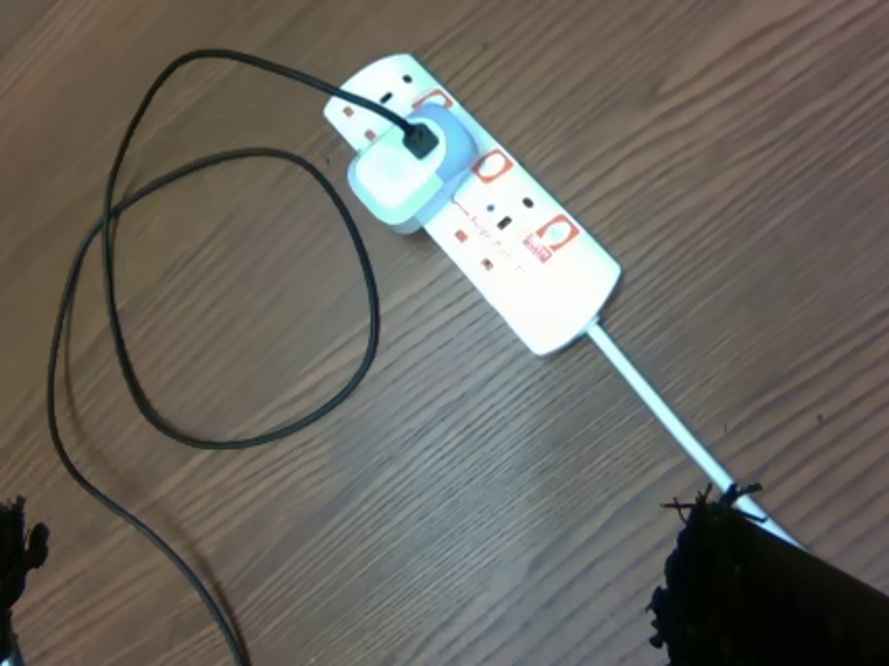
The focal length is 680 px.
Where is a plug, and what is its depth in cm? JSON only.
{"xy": [409, 173], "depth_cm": 36.4}
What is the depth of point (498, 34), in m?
0.423
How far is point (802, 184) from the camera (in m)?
0.355
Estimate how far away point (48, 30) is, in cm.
54.3
